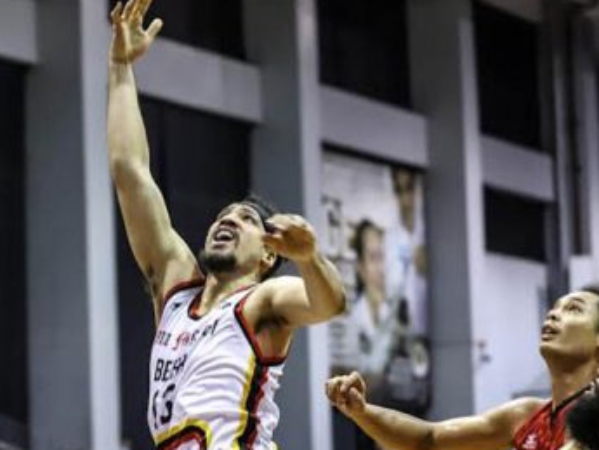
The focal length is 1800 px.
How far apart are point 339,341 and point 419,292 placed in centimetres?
273

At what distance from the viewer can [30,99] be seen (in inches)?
922

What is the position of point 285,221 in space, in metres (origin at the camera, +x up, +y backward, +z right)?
(0.01, -5.27, -0.04)

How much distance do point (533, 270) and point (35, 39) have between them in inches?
519

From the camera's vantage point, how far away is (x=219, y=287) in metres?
5.80

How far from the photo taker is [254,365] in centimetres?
557

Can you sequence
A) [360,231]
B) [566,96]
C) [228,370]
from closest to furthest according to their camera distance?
1. [228,370]
2. [360,231]
3. [566,96]

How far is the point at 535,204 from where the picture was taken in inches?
1338

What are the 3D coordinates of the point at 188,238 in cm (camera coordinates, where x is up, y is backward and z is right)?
(-20, -2592, -160)

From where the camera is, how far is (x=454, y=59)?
30681 mm

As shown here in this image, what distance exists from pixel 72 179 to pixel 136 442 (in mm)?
4023

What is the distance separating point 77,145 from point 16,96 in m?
1.22

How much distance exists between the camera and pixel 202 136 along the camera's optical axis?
86.5ft

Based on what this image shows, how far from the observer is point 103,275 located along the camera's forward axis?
23.0 m

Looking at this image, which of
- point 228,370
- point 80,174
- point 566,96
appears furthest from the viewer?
point 566,96

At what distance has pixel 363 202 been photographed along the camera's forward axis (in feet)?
96.3

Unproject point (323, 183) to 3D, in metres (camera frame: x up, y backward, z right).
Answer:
(0.65, -28.34, 0.38)

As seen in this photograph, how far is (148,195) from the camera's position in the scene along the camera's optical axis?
611 centimetres

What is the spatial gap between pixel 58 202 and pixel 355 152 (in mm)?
7316

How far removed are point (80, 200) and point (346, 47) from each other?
8070mm

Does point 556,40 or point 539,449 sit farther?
point 556,40

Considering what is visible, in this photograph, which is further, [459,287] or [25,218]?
[459,287]

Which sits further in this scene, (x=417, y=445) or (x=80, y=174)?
(x=80, y=174)
